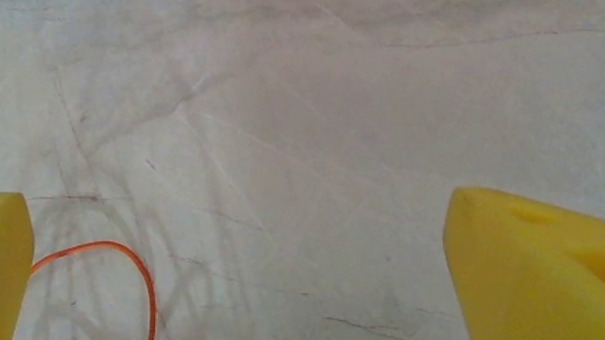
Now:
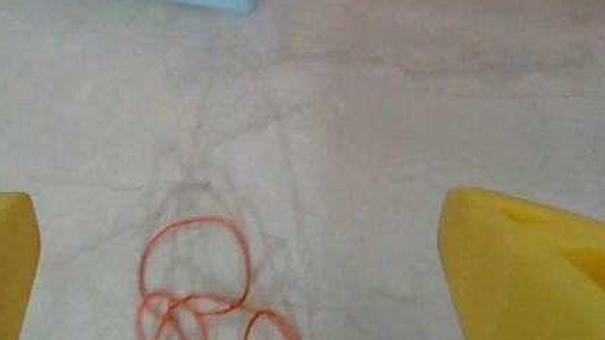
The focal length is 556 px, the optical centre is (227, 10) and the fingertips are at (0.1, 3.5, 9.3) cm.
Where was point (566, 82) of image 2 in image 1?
[550, 15]
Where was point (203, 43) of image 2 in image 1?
[88, 12]
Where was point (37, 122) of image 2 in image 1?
out of view
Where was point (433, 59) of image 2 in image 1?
[383, 4]
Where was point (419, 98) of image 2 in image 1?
[370, 53]
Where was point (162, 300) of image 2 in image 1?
out of view
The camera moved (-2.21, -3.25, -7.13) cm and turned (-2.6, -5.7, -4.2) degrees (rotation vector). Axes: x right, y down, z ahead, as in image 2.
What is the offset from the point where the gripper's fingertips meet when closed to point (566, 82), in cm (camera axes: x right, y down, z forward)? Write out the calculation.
In image 1: (550, 15)
Lens distortion: small
Without the rotation = (550, 15) rotated by (2.6, 5.7, 4.2) degrees = (628, 17)
Disparity in y = 17 - 82 = -65 px
Pixels from centre = 17 - 10 = 7 px
Depth = (focal length * move down - pixels from centre * move ahead) / disparity = (556 * (-3.25) - 7 * (-7.13)) / (-65) = (-1807 - (-49.91)) / (-65) = -1757.09 / (-65) = 27.0 cm
Right of the camera ≈ 16.6 cm
Down from the camera ≈ 3.6 cm
Offset = (right, down, depth) - fingertips = (16.6, 3.6, 27.0) - (0.1, 3.5, 9.3) = (16.5, 0.1, 17.7) cm
Is that point where the fingertips would close? no
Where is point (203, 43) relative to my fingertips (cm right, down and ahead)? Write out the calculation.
In image 1: (88, 12)
Lens distortion: small
Without the rotation = (88, 12) rotated by (2.6, 5.7, 4.2) degrees = (146, -21)
Disparity in y = -21 - 43 = -64 px
Pixels from centre = -21 - 10 = -31 px
Depth = (focal length * move down - pixels from centre * move ahead) / disparity = (556 * (-3.25) - (-31) * (-7.13)) / (-64) = (-1807 - 221.03) / (-64) = -2028.03 / (-64) = 31.7 cm
Right of the camera = (x - centre x) * depth / focal length = (203 - 227) * 31.7 / 556 = -1.4 cm
Down from the camera = (y - centre y) * depth / focal length = (43 - 10) * 31.7 / 556 = 1.9 cm
Offset = (right, down, depth) - fingertips = (-1.4, 1.9, 31.7) - (0.1, 3.5, 9.3) = (-1.5, -1.6, 22.4) cm
Is that point where the fingertips would close? no
